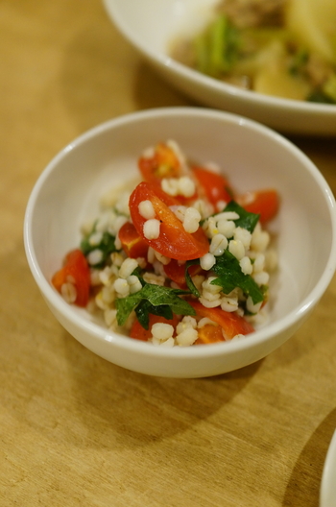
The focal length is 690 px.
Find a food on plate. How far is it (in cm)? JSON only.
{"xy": [175, 255], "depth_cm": 23.4}
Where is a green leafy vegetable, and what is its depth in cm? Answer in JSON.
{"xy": [153, 303], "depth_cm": 23.2}
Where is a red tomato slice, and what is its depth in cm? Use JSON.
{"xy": [168, 228], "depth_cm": 23.7}
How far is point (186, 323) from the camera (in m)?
0.234
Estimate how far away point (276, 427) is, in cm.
23.9
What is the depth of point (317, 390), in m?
0.249
